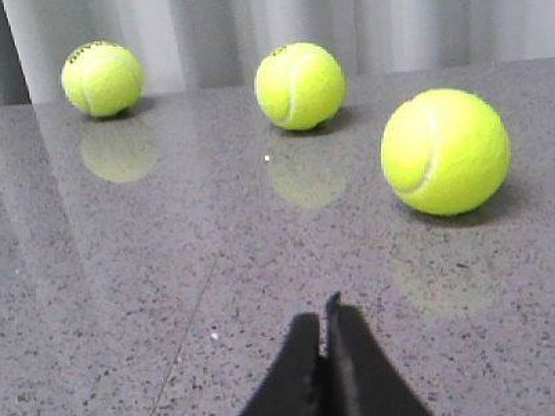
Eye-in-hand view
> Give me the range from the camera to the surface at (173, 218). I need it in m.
0.395
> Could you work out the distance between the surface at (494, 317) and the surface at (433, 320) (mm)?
24
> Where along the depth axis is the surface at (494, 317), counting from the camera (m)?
0.262
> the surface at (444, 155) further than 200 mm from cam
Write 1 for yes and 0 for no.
1
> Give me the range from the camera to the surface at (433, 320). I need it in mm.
266
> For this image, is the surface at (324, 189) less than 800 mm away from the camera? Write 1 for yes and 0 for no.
1
